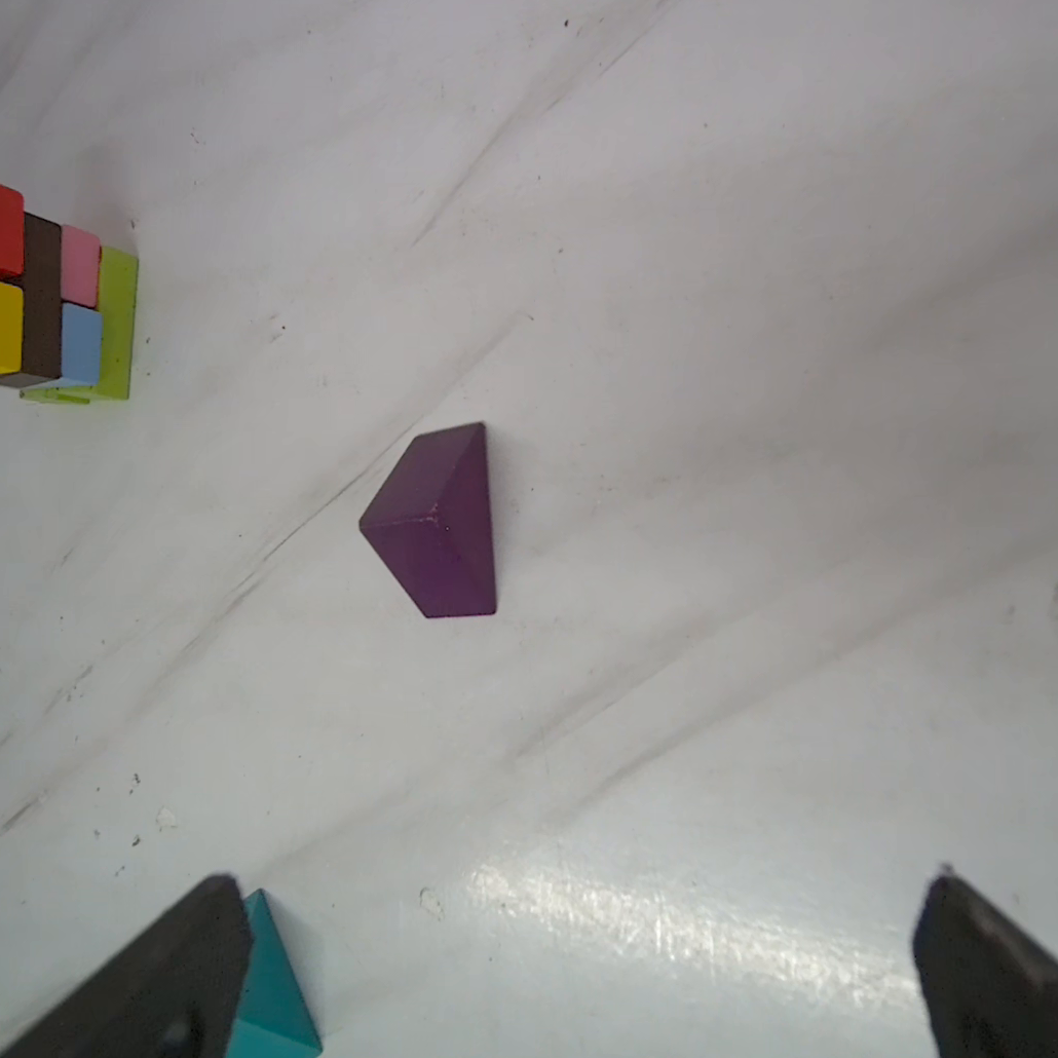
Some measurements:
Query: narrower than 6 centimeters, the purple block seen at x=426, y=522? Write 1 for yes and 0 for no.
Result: 1
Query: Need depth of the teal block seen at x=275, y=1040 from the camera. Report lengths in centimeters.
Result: It's about 23.9 centimeters away.
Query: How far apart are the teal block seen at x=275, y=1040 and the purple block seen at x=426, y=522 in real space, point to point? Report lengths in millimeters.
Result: Somewhere around 184 millimeters.
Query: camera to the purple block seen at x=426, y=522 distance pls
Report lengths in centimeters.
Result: Maybe 19.6 centimeters.
